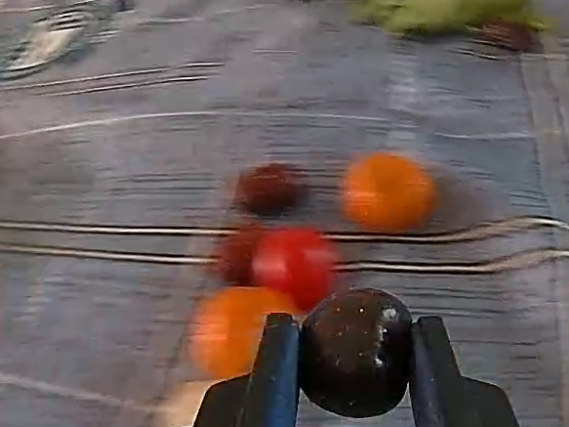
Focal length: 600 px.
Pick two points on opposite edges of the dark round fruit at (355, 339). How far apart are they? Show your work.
True span ≈ 2.6 cm
Opposite edges: (355, 289), (355, 417)
Span in pixels = 417 − 289 = 128 px
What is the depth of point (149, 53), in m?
0.405
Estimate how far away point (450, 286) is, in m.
0.225
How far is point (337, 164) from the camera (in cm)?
27.9
